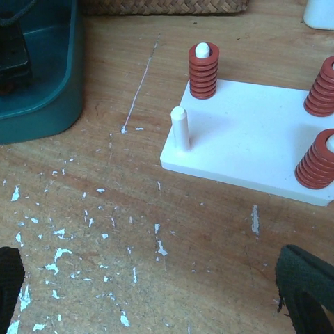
### After going 3 in forward, am I still short of the white peg plate at (254, 139)? Answer yes or no.
Yes

### To get my fingers lined up with the white peg plate at (254, 139), which way and how far do I move sideways, in inches?
4.0 in right

